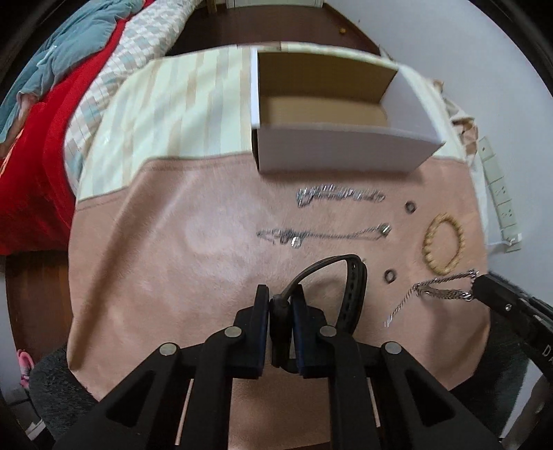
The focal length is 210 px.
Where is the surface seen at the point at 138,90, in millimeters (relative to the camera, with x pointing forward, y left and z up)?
(236, 235, 244)

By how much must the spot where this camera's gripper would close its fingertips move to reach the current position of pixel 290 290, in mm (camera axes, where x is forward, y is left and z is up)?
(-10, -8, 3)

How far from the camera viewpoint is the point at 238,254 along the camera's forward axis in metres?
0.20

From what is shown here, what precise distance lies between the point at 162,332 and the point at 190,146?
206 millimetres

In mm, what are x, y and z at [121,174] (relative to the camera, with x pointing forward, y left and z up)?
(207, 199, 77)

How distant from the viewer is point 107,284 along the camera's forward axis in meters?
0.18

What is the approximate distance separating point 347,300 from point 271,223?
0.11 metres

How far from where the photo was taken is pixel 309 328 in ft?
0.26

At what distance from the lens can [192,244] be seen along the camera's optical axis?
0.655 ft

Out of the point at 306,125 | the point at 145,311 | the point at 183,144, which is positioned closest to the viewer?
the point at 306,125

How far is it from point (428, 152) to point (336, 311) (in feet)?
0.66

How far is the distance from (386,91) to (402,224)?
192mm

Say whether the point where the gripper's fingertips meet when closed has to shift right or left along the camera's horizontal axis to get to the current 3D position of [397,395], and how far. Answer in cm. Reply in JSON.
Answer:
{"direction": "right", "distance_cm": 3.4}

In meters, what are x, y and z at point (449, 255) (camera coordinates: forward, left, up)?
(0.214, -0.229, -0.027)

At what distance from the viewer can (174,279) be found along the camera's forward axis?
0.629 feet

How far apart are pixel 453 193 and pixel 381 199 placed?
0.15 meters

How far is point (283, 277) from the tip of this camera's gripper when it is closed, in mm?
69

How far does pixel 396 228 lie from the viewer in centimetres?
21.6

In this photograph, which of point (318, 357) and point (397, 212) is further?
point (397, 212)

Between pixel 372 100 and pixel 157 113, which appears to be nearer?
pixel 157 113

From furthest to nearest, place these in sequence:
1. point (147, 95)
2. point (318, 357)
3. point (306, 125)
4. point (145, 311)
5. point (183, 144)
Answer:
point (147, 95) → point (183, 144) → point (145, 311) → point (306, 125) → point (318, 357)

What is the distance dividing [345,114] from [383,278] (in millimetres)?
212

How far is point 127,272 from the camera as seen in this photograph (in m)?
0.19

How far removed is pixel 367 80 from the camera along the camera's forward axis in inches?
8.41

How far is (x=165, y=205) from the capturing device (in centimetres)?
20.2

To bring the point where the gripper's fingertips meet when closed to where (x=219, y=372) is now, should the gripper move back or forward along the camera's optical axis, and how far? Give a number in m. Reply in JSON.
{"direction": "back", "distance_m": 0.079}

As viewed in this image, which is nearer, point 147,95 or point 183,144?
point 183,144
